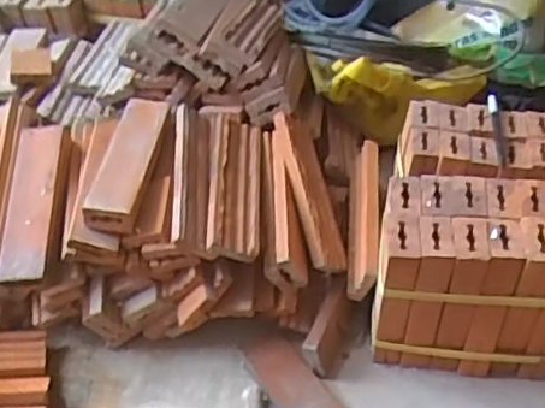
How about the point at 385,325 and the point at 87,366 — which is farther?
the point at 87,366

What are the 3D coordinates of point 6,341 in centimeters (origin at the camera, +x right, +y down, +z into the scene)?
(-35.6, 18.4, 97.3)

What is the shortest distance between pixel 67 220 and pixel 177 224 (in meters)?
0.14

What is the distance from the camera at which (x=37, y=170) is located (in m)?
0.98

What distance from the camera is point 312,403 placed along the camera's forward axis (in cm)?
91.5

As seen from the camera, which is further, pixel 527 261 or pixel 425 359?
pixel 425 359

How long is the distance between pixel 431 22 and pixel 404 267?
72.7cm

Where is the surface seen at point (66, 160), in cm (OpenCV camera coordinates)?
(-28.1, -5.9, 100.0)

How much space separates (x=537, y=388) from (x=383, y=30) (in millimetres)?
797

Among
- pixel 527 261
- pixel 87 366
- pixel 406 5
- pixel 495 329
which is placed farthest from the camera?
pixel 406 5

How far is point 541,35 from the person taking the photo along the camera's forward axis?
138.7 centimetres

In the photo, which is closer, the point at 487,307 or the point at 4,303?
the point at 487,307

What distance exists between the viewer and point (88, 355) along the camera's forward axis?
1004 millimetres

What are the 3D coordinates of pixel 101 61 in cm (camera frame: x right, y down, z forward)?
(-28.2, -23.4, 121.1)

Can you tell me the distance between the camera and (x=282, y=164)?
3.299 feet

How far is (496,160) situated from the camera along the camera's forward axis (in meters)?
0.91

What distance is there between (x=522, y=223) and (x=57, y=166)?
1.976 ft

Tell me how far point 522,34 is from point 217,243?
761 mm

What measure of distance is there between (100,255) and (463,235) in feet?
1.46

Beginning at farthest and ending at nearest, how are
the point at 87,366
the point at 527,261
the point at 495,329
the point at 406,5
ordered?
the point at 406,5
the point at 87,366
the point at 495,329
the point at 527,261

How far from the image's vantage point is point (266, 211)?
98.3 centimetres

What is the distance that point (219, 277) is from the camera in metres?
0.93

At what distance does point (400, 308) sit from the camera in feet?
2.82
